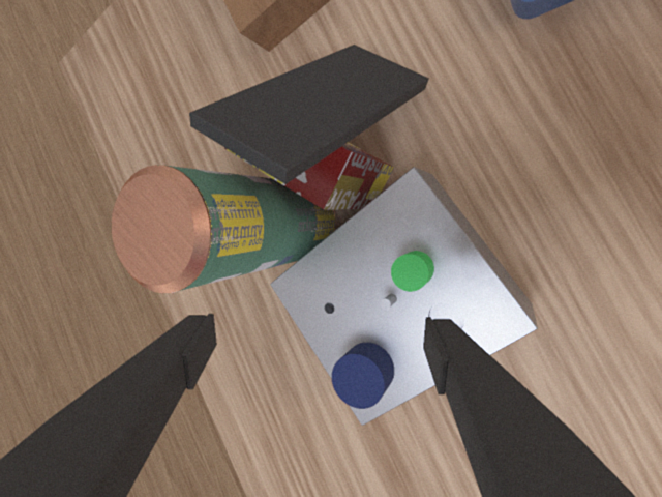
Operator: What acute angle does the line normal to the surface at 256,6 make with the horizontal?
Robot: 90°
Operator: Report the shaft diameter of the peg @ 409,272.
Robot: 18 millimeters
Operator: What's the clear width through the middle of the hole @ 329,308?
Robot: 6 millimeters
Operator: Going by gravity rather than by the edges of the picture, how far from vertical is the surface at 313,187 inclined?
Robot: 90°
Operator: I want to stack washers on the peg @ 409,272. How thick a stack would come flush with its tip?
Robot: 16 millimeters
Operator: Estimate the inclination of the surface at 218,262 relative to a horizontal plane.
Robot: 90°
